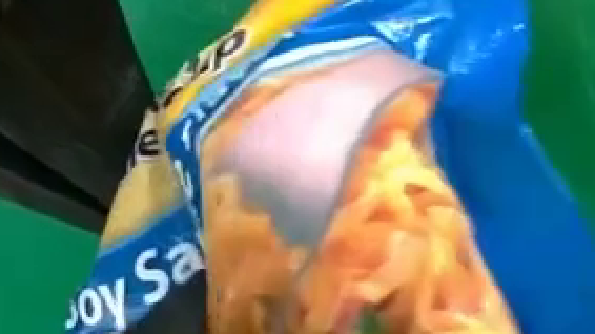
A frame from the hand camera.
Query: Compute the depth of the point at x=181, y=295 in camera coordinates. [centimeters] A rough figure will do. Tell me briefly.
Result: Roughly 9 centimeters.
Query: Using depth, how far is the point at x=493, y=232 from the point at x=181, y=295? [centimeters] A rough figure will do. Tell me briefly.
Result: Around 4 centimeters.
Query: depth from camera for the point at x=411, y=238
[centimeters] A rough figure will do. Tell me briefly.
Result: That's 7 centimeters.
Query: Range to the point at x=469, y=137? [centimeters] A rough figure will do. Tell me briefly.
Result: Looks like 8 centimeters.
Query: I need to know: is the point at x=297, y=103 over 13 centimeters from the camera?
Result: No
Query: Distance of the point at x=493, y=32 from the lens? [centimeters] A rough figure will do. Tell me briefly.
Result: Looks like 9 centimeters.
